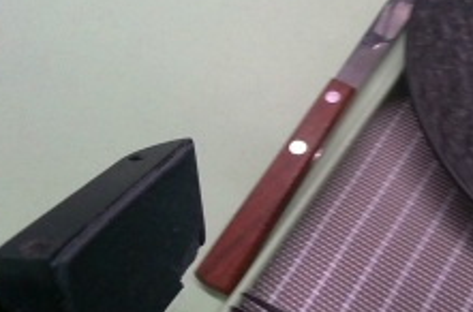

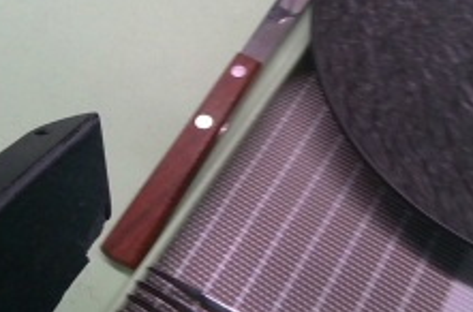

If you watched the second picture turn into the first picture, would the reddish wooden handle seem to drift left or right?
Right
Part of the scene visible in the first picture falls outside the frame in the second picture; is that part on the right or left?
Left
